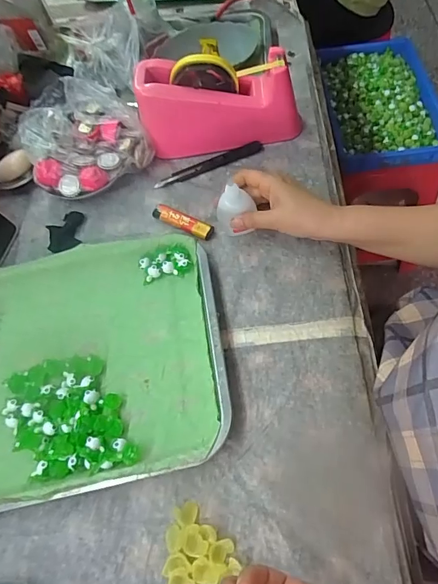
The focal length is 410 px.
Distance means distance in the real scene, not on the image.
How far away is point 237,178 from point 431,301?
27.3cm

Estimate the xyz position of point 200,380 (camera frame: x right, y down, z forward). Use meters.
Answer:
(-0.016, 0.087, 0.425)

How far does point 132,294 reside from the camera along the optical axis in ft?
1.552

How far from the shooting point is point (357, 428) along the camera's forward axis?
37.9 cm

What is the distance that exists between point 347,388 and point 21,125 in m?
0.501

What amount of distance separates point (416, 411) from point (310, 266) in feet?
0.671

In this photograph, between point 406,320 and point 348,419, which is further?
point 406,320

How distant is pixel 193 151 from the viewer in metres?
0.535

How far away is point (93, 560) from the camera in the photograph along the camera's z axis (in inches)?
14.89

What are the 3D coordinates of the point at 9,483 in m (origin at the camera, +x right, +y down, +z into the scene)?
(-0.188, 0.172, 0.413)

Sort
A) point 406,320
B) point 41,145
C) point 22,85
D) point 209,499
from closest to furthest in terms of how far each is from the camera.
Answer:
point 209,499, point 406,320, point 41,145, point 22,85

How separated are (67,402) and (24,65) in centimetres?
49.9

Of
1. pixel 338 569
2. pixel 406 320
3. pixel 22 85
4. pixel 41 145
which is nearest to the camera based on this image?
pixel 338 569

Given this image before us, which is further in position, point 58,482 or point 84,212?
point 84,212

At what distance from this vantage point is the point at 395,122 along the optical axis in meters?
0.801

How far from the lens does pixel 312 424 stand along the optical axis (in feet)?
1.274

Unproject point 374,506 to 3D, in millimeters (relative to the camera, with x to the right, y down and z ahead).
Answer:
(135, 183, 358)

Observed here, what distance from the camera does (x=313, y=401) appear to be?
0.396 meters

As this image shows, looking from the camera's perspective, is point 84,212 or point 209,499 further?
point 84,212

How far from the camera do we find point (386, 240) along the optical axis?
40.4 centimetres

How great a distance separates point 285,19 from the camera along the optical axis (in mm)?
604

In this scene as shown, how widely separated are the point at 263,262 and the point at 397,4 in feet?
5.566

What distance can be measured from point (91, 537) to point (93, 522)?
0.011 metres
